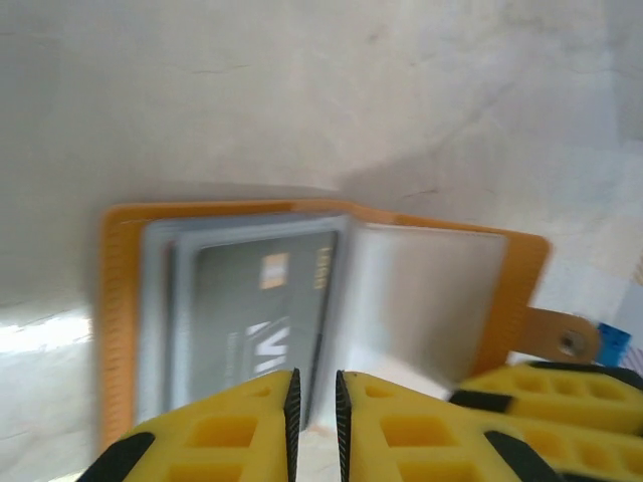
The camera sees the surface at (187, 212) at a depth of 11 cm.
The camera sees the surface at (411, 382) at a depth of 15 cm.
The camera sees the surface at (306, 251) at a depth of 13 cm.
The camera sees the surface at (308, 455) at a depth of 19 cm.
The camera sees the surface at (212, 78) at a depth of 10 cm.
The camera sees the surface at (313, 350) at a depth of 15 cm.
